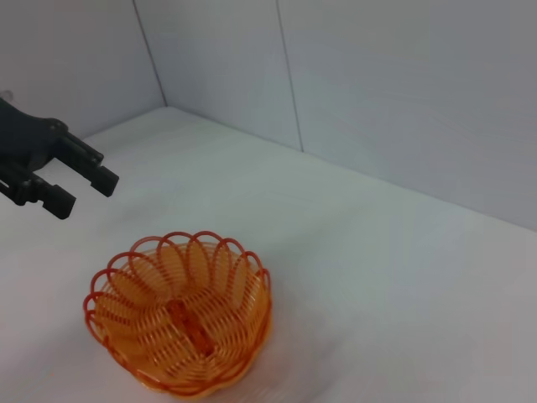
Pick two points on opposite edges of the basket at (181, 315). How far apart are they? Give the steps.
True span: about 13.0 cm
Opposite edges: (123, 367), (247, 252)
Span in the image = sqrt((247 - 123)^2 + (367 - 252)^2) = 169 px
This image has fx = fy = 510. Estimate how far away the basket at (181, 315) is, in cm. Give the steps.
Depth = focal length * true span / span in the image = 510 * 13.0 / 169 = 39.2 cm
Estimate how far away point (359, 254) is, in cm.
46.7
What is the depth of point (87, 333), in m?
0.445
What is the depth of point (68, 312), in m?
0.476
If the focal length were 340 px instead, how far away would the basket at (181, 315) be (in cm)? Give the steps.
Depth = focal length * true span / span in the image = 340 * 13.0 / 169 = 26.2 cm
